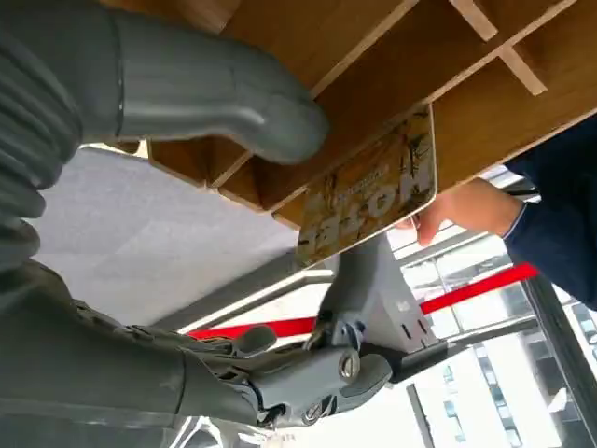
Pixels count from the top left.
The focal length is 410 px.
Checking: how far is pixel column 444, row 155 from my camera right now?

From where the picture was taken, pixel column 444, row 155 is about 5.3 inches away.

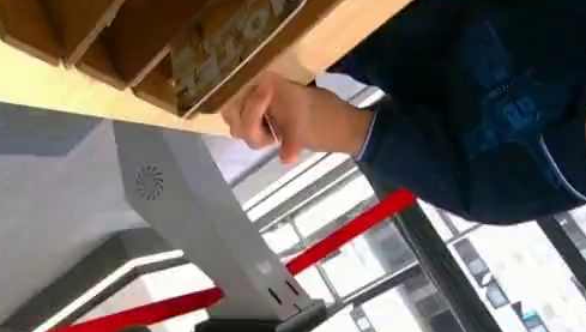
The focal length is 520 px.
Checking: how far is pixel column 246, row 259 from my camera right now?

From where the picture was taken, pixel column 246, row 259 is about 47.0 inches away.

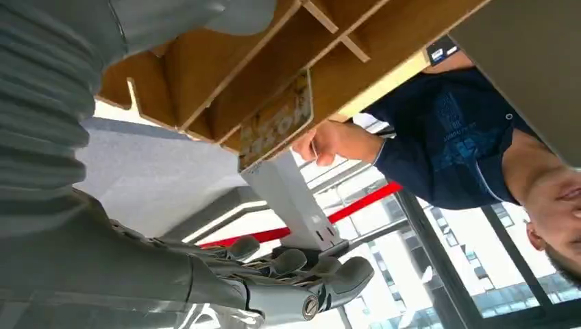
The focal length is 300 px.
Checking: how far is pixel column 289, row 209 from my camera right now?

From where the picture was taken, pixel column 289, row 209 is about 47.2 inches away.

